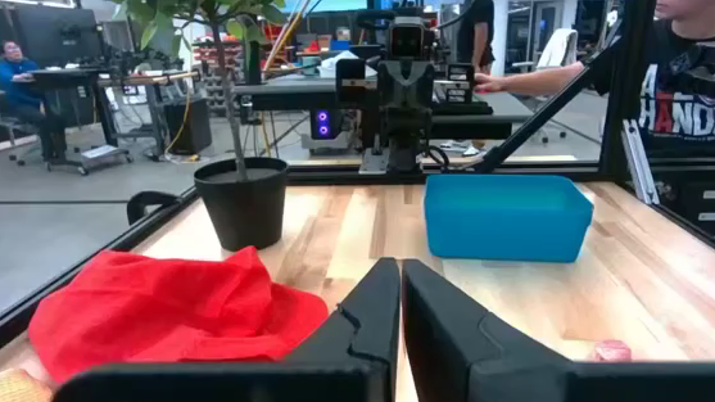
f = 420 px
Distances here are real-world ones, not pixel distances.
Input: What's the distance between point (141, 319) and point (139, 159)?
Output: 4483 millimetres
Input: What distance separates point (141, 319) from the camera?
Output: 336 millimetres
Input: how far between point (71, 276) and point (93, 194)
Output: 3499 millimetres
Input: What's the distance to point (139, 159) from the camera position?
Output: 4279 millimetres
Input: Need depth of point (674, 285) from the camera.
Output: 442 millimetres
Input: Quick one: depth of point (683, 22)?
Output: 736 millimetres
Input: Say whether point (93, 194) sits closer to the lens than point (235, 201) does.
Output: No
